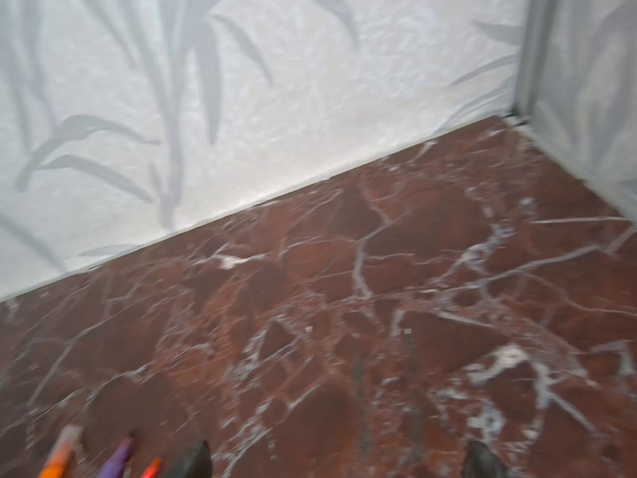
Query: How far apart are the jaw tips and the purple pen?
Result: Around 29.8 cm to the purple pen.
